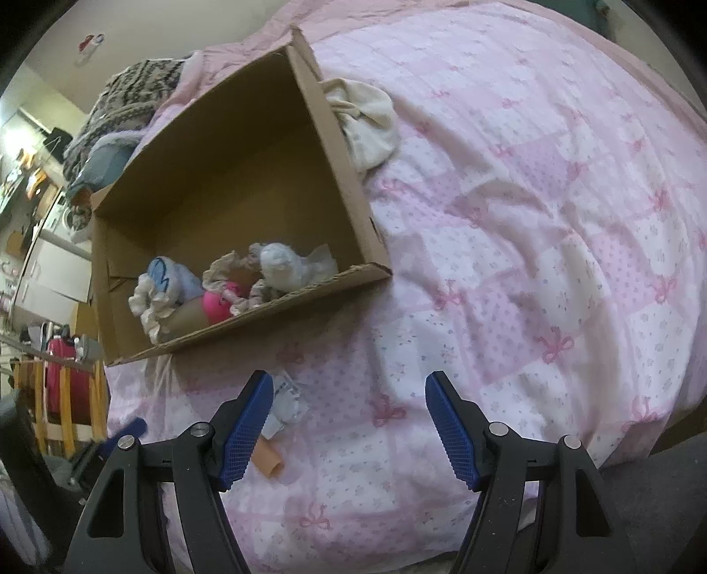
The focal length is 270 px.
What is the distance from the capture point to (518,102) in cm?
20.4

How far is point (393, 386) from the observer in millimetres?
168

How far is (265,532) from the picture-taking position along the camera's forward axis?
0.147 metres

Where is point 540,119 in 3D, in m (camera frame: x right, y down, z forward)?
(0.206, -0.203, 0.188)

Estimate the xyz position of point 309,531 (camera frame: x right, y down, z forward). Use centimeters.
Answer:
(-2.9, 15.6, 13.9)

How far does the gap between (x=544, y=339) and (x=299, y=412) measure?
0.588 ft

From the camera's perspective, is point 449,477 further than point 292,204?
No

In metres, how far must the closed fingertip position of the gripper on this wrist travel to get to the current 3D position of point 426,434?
0.063

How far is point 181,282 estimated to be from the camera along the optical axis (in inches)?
9.20

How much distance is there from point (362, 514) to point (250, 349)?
0.532 ft

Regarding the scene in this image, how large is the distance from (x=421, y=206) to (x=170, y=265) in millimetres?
251

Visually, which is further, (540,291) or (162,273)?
(162,273)

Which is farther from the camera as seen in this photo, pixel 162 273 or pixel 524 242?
pixel 162 273

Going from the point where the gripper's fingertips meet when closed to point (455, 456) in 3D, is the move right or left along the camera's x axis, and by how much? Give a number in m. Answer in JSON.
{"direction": "right", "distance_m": 0.034}

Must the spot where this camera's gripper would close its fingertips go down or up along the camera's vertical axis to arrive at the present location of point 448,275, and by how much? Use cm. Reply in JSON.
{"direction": "up", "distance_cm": 5.8}

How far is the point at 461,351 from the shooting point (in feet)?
0.537

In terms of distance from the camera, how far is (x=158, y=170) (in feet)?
0.651

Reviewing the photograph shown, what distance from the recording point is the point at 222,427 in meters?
0.076

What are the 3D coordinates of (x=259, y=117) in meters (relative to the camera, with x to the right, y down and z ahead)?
(-0.083, -0.170, 0.191)

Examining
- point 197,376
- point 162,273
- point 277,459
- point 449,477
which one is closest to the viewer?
point 449,477

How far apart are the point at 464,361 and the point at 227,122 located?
0.271 meters

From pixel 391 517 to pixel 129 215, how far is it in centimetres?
39.6

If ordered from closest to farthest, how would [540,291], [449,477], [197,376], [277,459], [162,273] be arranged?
[449,477], [540,291], [277,459], [162,273], [197,376]

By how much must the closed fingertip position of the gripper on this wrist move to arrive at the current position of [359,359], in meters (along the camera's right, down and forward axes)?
(0.004, 0.000, 0.057)

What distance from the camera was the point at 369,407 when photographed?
173mm

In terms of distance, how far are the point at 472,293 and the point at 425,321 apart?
0.038 meters

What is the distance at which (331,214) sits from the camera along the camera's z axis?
0.223 meters
